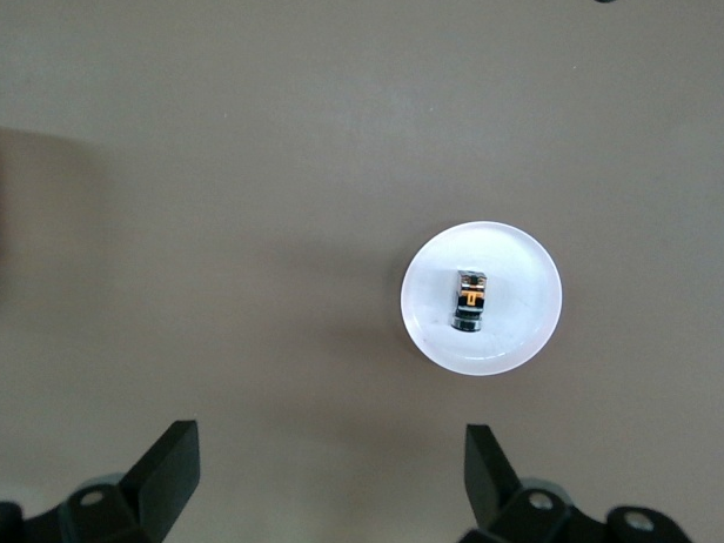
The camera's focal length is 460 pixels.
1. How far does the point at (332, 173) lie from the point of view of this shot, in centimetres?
53.5 centimetres
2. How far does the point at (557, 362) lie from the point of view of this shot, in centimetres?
55.2 centimetres
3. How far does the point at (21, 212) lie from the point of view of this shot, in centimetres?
58.0 centimetres
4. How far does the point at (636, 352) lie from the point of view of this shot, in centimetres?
54.0 centimetres
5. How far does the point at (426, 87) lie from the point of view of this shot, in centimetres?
50.7 centimetres
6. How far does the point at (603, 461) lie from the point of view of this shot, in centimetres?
56.9 centimetres
